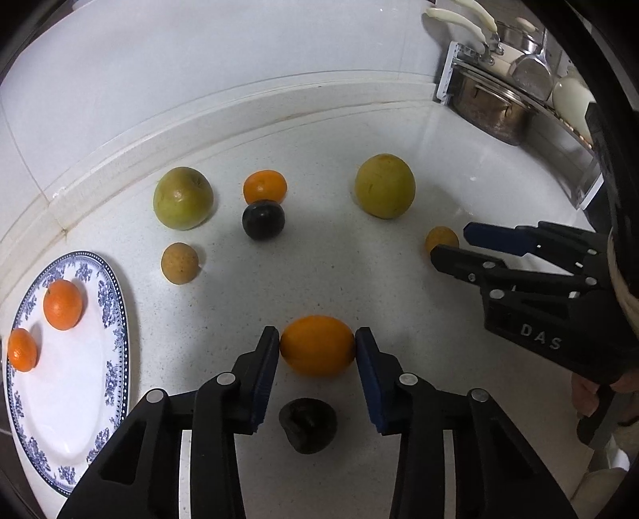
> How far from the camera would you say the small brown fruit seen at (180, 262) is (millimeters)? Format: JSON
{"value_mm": 136}
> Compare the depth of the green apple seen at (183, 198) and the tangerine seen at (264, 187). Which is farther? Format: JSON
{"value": "tangerine"}
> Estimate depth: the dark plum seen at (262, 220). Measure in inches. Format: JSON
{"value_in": 6.2}
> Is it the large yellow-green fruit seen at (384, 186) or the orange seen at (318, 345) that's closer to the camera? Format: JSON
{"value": "orange"}
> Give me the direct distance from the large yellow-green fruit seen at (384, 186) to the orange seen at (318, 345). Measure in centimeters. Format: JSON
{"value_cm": 11.7}
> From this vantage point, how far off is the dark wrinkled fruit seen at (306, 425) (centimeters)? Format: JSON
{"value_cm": 9.3}
